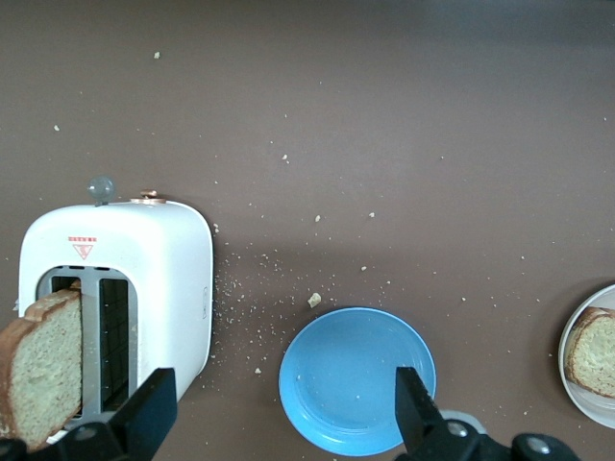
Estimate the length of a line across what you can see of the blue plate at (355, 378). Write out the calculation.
Physical size ≈ 19.7 cm
Edge pixels: (311, 442), (399, 318)
Apparent size = √((399 - 311)² + (442 - 318)²) = 152 px
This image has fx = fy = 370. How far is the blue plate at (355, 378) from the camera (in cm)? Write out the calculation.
Depth = focal length × physical size / apparent size = 370 × 19.7 / 152 = 48.0 cm
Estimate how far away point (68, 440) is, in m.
0.100
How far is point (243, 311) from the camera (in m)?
0.482
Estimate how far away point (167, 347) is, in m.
0.336
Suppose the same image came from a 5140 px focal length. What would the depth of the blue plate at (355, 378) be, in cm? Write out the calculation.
Depth = focal length × physical size / apparent size = 5140 × 19.7 / 152 = 666.2 cm
